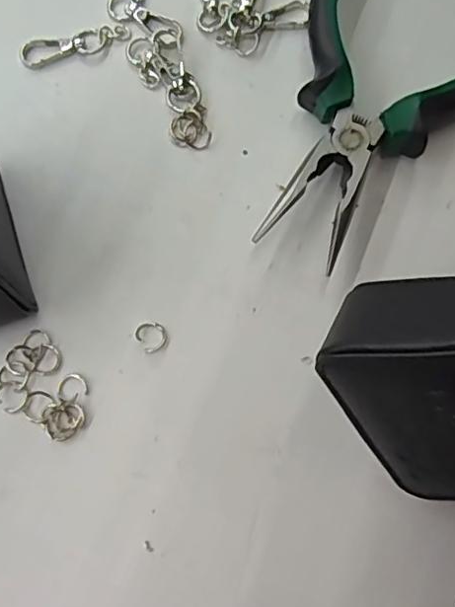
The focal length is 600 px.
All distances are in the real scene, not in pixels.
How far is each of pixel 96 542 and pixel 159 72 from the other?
8.01 inches

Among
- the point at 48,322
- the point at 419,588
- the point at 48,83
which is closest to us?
the point at 419,588

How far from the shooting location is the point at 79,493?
230 mm

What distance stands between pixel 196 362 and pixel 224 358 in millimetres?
11

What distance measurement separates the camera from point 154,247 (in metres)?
0.255

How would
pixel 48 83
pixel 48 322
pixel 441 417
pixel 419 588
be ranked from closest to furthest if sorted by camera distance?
pixel 441 417 → pixel 419 588 → pixel 48 322 → pixel 48 83

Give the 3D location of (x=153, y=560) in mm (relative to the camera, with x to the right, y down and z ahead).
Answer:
(-28, 97, 224)

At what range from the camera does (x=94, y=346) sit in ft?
0.798

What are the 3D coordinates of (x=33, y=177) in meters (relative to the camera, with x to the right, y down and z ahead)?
(-0.086, -0.056, 0.260)

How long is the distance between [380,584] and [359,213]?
147 millimetres

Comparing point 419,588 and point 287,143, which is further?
point 287,143

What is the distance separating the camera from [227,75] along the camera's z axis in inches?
10.82

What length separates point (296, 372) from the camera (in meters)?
0.244

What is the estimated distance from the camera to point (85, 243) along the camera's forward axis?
10.00 inches

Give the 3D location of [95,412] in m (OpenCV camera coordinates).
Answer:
(-0.054, 0.044, 0.238)

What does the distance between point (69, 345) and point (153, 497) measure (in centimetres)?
7.0

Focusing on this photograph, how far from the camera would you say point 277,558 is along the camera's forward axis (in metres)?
0.220

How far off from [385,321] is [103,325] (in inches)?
4.64

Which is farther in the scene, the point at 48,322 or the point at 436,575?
the point at 48,322

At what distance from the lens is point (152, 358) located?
0.797 feet

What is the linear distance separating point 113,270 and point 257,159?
0.081 metres

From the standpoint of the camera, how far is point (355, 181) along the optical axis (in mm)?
249

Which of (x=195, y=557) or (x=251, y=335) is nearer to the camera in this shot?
(x=195, y=557)
